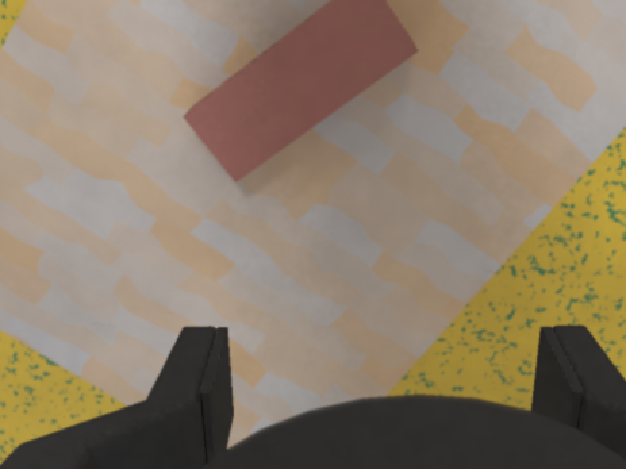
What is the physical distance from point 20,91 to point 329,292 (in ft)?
0.631

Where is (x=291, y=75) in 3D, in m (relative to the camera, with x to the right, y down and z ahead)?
(-0.010, -0.074, 0.368)

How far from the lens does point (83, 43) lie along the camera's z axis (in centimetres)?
39.4

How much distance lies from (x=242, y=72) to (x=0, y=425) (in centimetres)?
27.3

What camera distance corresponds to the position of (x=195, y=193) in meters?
0.419

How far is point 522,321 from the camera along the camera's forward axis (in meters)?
0.437

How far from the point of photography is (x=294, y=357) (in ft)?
1.481

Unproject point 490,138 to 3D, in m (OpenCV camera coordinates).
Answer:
(0.091, -0.049, 0.400)

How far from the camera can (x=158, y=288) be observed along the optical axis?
1.443 feet

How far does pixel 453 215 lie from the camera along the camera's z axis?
0.416 meters

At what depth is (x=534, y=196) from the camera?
1.344 ft

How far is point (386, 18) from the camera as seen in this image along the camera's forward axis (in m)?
0.356
